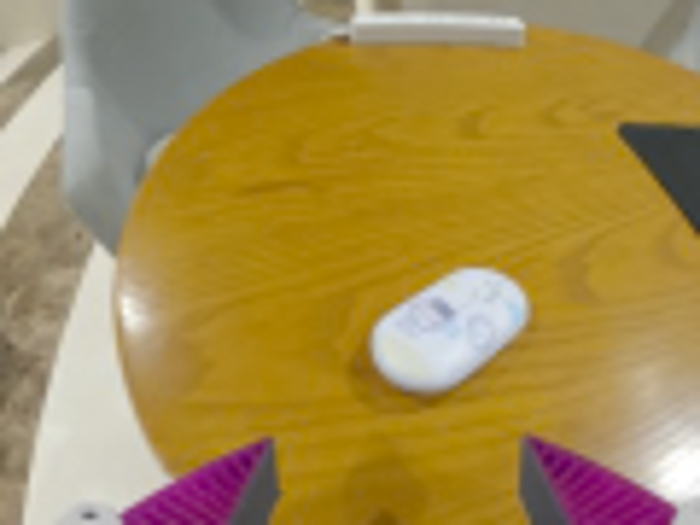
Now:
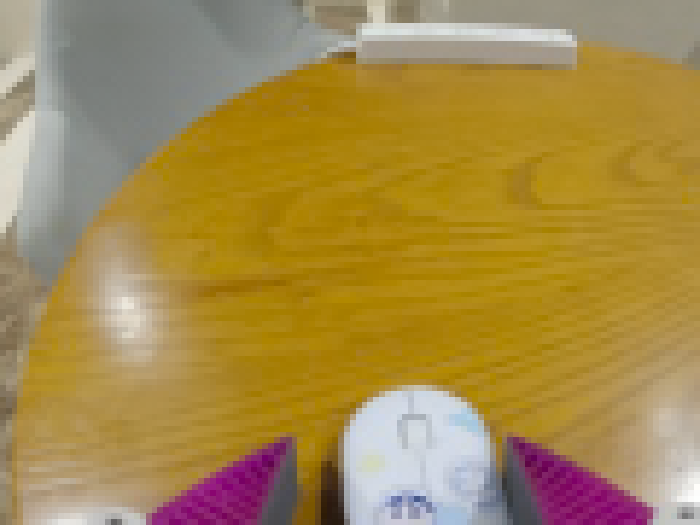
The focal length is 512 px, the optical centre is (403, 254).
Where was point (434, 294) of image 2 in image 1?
[408, 189]
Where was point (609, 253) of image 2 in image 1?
[530, 168]
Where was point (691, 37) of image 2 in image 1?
[647, 22]
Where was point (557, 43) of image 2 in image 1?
[508, 27]
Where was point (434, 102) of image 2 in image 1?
[411, 73]
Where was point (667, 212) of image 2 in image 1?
[580, 145]
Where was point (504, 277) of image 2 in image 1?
[455, 180]
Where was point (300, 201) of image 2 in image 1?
[316, 137]
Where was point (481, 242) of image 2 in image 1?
[440, 160]
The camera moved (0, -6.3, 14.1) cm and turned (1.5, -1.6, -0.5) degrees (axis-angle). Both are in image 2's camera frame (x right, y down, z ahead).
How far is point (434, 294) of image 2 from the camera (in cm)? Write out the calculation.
In image 1: (408, 189)
Lens distortion: small
With the camera's turn undone = (408, 189) rotated by (-1.5, 1.6, 0.5) degrees = (423, 203)
Shift in y = 203 - 294 = -91 px
Pixels from centre = 203 - 254 = -51 px
Depth = (focal length * move down - pixels from centre * move ahead) / shift = (512 * (-6.3) - (-51) * 14.1) / (-91) = (-3225.6 - (-719.1)) / (-91) = -2506.5 / (-91) = 27.5 cm
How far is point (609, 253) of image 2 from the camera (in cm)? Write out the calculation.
In image 1: (530, 168)
Lens distortion: too large to triangulate
Estimated depth: about 29.2 cm
